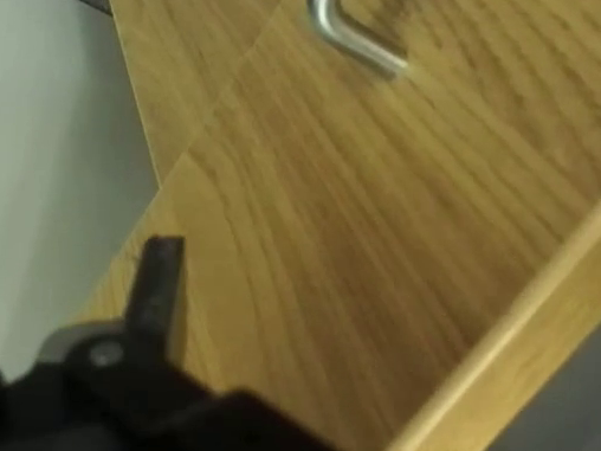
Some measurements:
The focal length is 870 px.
I need to know which is nearer the camera, the surface at (66, 92) or the surface at (60, 258). Answer in a sentence. The surface at (60, 258) is in front.
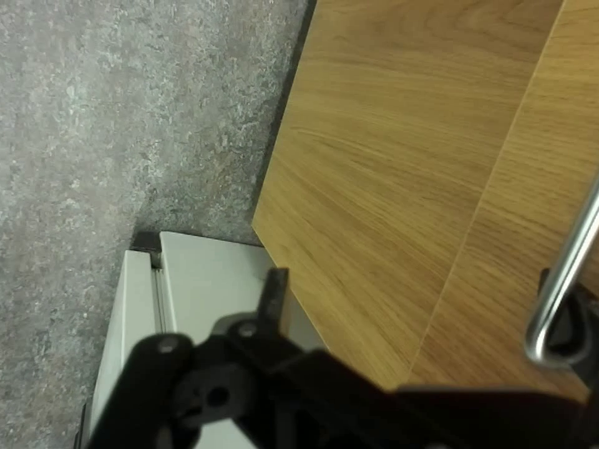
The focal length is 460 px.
I need to know which is nearer the camera, the surface at (560, 338) or the surface at (482, 176). Answer in a sentence. The surface at (560, 338) is in front.
